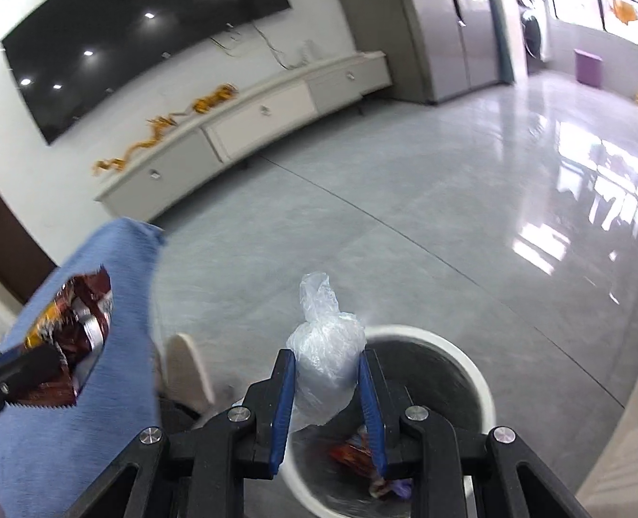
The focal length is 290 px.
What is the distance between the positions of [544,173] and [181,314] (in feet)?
4.738

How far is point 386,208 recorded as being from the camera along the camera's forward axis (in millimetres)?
962

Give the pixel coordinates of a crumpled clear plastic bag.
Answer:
[326,358]

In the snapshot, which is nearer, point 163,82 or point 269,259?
point 269,259

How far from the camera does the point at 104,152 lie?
1224 mm

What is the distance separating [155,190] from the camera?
4.187ft

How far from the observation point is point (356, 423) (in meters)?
0.427

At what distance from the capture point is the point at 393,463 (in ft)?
0.192

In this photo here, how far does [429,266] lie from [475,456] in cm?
72.6

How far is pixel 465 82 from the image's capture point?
1497 millimetres

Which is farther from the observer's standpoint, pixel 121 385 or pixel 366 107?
pixel 366 107

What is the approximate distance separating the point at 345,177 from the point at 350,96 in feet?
2.460

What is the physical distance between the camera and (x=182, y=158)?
1281 mm

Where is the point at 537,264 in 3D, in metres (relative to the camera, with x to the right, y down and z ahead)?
(0.578, 0.001, 0.624)

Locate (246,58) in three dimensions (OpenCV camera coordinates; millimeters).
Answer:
(-425, -1185, 1399)

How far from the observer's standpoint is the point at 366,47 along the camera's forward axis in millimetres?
1576

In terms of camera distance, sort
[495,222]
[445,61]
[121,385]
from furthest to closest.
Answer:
[445,61] > [495,222] > [121,385]

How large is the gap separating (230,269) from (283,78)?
113.4 centimetres
